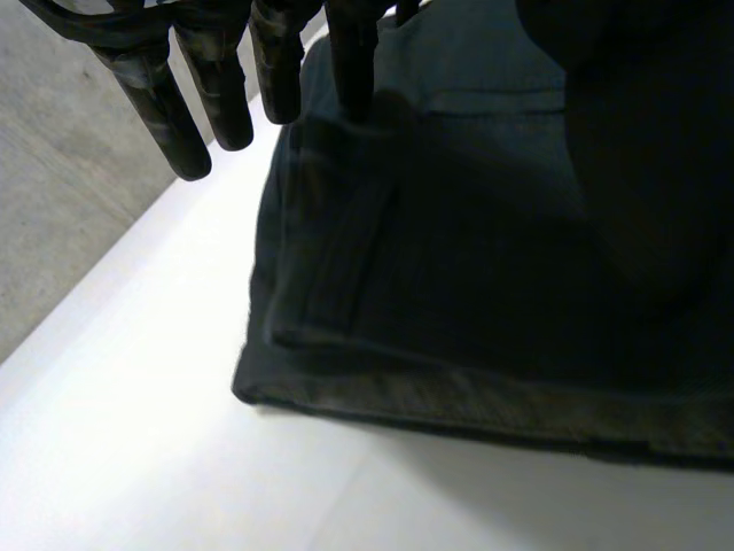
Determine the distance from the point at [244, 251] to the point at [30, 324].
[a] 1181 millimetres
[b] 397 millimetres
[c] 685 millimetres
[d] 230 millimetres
b
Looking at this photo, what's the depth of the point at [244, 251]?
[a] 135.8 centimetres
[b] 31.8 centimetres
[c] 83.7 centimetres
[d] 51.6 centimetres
b
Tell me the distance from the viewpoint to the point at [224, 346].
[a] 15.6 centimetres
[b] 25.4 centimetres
b
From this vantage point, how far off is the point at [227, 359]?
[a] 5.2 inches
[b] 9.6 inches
b
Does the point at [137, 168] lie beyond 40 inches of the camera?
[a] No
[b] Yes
a
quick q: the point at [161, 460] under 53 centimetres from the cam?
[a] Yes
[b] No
a
